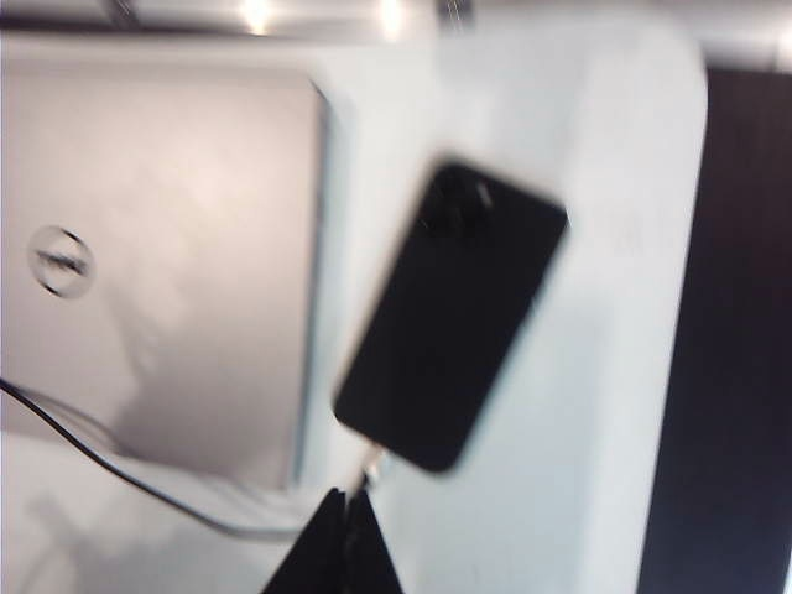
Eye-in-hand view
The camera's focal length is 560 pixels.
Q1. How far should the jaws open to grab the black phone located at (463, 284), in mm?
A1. 73 millimetres.

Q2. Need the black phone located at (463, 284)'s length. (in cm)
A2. 16 centimetres.

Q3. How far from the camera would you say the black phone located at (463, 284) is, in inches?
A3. 12 inches.

